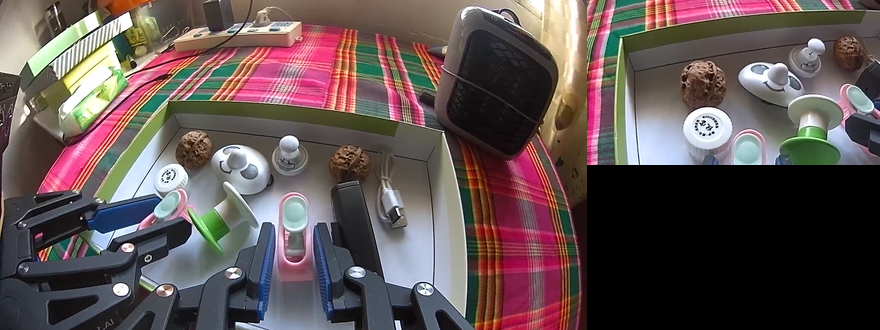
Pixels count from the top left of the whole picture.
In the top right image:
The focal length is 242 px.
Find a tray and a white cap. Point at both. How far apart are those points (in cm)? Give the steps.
Tray: at (620, 109), depth ≈ 11.7 cm
White cap: at (707, 126), depth ≈ 12.7 cm
Difference in the image plane ≈ 4.7 cm
Depth difference = 12.7 - 11.7 = 1.0 cm
Distance = √(difference in the image plane² + depth difference²) = √(4.7² + 1.0²) = 4.8 cm
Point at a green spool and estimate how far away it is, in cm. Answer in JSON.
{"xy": [810, 144], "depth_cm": 11.4}
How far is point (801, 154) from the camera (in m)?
0.121
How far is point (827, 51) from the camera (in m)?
0.196
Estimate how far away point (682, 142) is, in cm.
14.0
